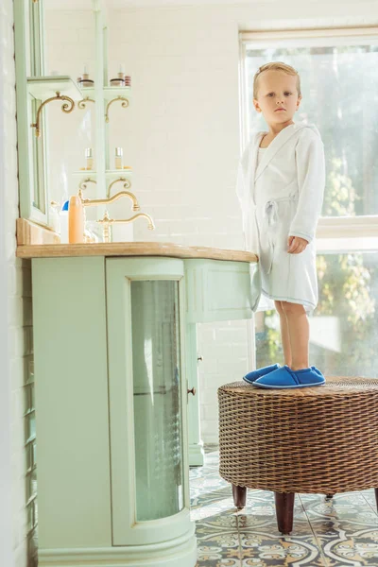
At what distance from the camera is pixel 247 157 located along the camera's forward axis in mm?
2609

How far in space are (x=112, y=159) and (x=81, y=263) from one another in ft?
5.63

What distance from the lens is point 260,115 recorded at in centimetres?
388

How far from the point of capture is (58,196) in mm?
2484

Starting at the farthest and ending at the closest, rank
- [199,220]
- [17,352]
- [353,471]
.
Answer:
1. [199,220]
2. [353,471]
3. [17,352]

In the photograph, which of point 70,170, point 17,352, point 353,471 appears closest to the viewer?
point 17,352

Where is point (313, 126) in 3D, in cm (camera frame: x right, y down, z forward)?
(42, -53, 243)

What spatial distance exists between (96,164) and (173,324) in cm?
126

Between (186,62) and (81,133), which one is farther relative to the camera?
(186,62)

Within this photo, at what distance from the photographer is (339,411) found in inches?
86.6

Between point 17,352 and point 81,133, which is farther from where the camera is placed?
point 81,133

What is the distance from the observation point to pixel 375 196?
12.5ft

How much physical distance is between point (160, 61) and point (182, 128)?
1.19ft

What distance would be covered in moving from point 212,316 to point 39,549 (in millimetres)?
747

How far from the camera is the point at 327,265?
380 cm

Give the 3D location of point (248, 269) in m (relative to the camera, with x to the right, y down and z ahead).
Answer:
(0.18, -0.04, 2.24)

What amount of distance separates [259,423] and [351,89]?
227 cm

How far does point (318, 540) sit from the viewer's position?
212 centimetres

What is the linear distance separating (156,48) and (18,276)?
2243mm

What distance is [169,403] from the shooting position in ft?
6.21

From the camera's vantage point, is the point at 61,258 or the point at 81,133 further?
the point at 81,133

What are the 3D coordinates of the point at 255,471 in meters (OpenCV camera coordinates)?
(0.21, 0.58, 2.25)

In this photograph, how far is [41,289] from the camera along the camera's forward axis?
1.83 m
